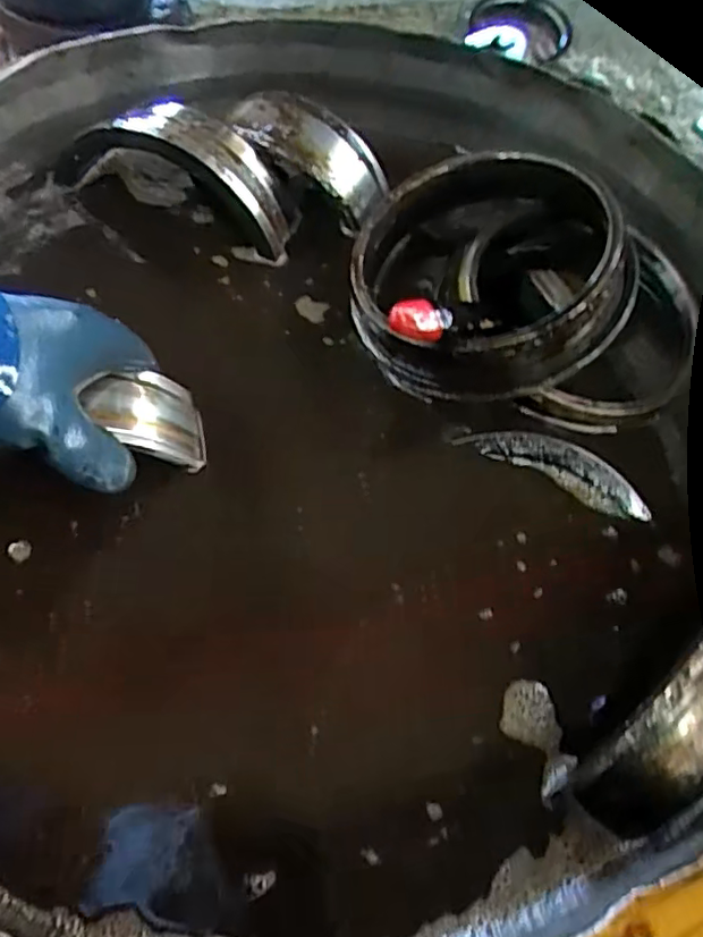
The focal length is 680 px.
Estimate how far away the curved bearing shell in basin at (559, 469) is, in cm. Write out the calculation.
Endpoints: (465, 434), (650, 521)
Actual size: about 12.1 cm
Apparent size = sqrt((650 - 465)^2 + (521 - 434)^2) = 204 px
Distance = focal length * actual size / apparent size = 680 * 12.1 / 204 = 40.3 cm
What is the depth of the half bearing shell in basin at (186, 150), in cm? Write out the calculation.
Endpoints: (65, 151), (291, 236)
Actual size: about 17.4 cm
Apparent size = sqrt((291 - 65)^2 + (236 - 151)^2) = 241 px
Distance = focal length * actual size / apparent size = 680 * 17.4 / 241 = 49.1 cm
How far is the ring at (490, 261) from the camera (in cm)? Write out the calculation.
Endpoints: (349, 276), (630, 276)
Actual size: about 17.9 cm
Apparent size = 630 - 349 = 281 px
Distance = focal length * actual size / apparent size = 680 * 17.9 / 281 = 43.3 cm
